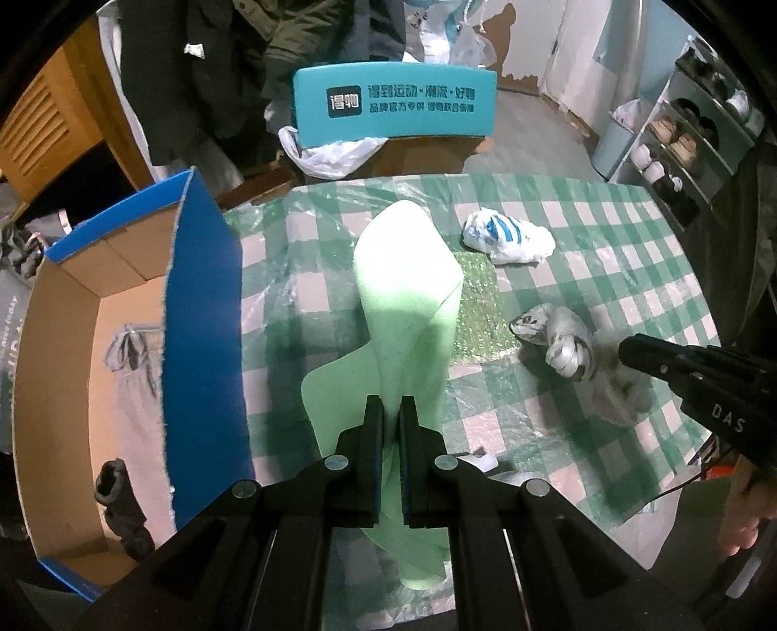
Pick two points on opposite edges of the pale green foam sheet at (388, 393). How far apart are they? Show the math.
Actual size: about 6.6 cm
Edge pixels: (301, 389), (443, 396)
Apparent size = sqrt((443 - 301)^2 + (396 - 389)^2) = 142 px
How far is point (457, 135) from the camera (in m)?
0.442
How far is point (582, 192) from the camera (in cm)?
31.3
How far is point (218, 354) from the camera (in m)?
0.178
